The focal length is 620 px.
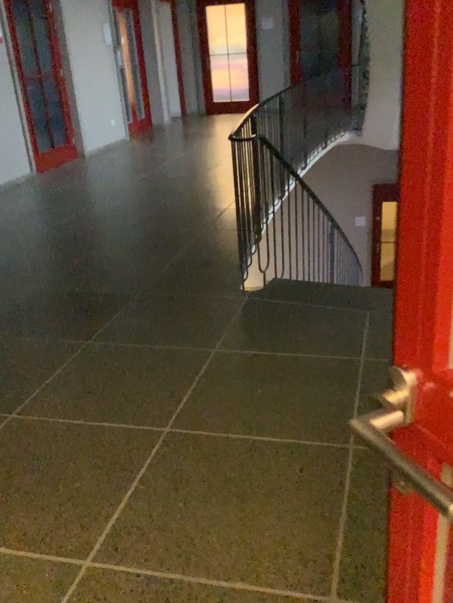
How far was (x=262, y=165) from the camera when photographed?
12.1 feet

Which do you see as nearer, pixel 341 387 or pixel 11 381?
pixel 341 387

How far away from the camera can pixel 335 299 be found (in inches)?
137

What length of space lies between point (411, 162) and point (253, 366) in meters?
2.35

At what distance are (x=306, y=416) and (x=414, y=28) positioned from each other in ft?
6.81

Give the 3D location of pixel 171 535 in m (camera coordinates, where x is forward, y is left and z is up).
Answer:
(1.91, 0.17, -0.72)

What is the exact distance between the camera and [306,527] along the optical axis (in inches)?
74.6

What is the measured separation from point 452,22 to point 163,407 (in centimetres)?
227

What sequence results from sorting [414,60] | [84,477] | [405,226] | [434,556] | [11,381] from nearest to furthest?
[414,60] → [405,226] → [434,556] → [84,477] → [11,381]

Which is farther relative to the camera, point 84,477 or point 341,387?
point 341,387

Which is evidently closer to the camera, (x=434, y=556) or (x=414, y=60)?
(x=414, y=60)

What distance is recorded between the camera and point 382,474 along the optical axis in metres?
2.03

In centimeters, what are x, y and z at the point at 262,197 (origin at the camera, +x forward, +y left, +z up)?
(359, -21, 61)

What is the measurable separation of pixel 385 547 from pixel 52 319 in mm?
2533

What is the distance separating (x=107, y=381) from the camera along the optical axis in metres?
2.83

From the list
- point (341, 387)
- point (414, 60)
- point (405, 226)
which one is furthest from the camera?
point (341, 387)

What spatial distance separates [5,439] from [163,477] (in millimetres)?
713

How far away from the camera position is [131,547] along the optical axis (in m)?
1.87

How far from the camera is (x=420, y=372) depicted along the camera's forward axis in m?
0.60

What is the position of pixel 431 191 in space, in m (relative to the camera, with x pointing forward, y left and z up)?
(0.54, -0.18, 0.10)

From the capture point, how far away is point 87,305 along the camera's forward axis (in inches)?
145

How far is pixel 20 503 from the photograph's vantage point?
211 centimetres

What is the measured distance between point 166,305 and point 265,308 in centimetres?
59
